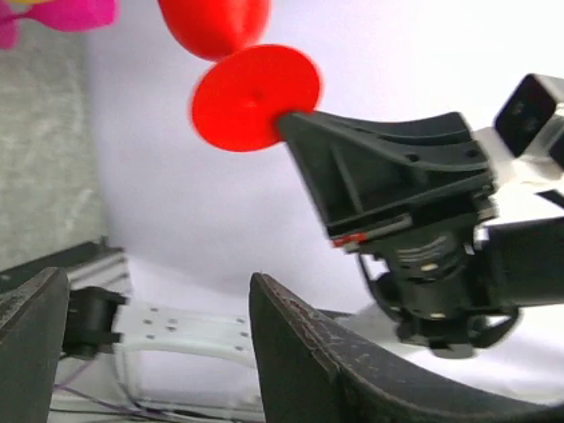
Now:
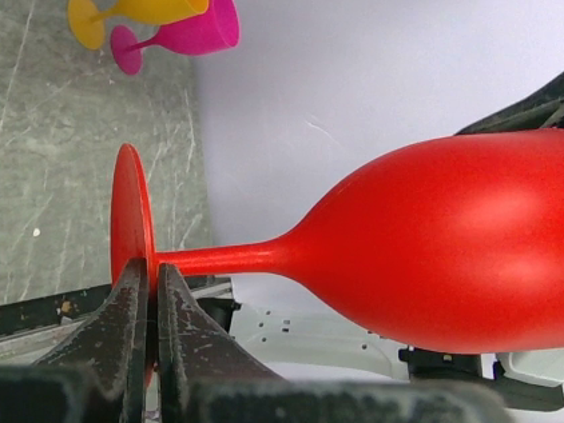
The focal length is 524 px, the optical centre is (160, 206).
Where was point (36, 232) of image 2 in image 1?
out of view
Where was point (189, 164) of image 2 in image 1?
[75, 138]
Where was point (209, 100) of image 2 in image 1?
[97, 68]
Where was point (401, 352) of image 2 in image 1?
hidden
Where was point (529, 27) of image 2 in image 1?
[399, 9]
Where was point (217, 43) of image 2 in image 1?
[92, 22]
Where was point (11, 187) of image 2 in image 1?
out of view
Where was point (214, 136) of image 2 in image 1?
[103, 106]
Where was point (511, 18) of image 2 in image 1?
out of view
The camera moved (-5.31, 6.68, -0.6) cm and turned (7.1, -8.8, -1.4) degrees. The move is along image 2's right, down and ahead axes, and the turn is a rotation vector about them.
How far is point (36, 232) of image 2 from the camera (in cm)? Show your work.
Same point in image 1: out of view, so can't triangulate
Depth ≈ 58.5 cm
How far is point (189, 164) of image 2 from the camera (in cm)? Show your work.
Same point in image 1: (75, 138)
Lens distortion: small
Without the rotation = (75, 138) rotated by (-7.1, 8.8, 1.4) degrees = (158, 203)
Shift in y = 203 - 164 = 39 px
Pixels from centre = 203 - 206 = -3 px
Depth = (focal length × move down - pixels from centre × move ahead) / shift = (524 × 6.68 - (-3) × (-0.6)) / 39 = (3500.32 - 1.8) / 39 = 3498.52 / 39 = 89.7 cm
